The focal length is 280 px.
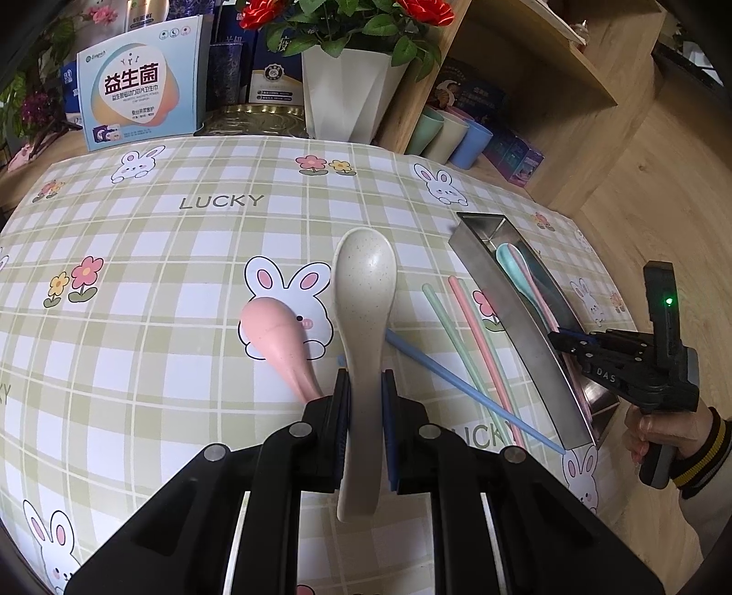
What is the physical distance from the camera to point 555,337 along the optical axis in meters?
0.246

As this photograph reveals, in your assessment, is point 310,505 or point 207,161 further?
point 207,161

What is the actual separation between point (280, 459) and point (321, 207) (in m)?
0.269

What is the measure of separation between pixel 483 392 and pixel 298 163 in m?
0.340

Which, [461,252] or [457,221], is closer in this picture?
[461,252]

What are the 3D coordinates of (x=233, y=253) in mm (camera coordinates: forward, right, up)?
(224, -114, 44)

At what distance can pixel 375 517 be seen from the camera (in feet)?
0.468

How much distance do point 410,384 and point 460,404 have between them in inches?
1.79

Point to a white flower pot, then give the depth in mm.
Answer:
(347, 92), 323 mm

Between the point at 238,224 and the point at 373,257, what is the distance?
0.165 meters

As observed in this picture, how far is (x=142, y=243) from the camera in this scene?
20.1 cm

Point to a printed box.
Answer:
(137, 89)

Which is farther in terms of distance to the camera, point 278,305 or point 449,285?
point 449,285

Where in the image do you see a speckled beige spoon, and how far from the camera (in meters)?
(363,293), 0.141 meters

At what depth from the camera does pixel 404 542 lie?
135 mm

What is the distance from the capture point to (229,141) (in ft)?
1.083

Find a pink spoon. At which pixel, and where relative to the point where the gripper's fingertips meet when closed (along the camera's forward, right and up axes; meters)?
[274, 336], offset (0.050, -0.059, 0.013)

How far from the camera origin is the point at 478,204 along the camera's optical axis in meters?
0.409

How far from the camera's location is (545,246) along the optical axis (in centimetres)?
41.1

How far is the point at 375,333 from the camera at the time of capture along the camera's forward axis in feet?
0.432

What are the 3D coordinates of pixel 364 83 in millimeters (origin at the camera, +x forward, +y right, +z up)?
(311, 1, 314)

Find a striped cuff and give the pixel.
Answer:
[706, 456]
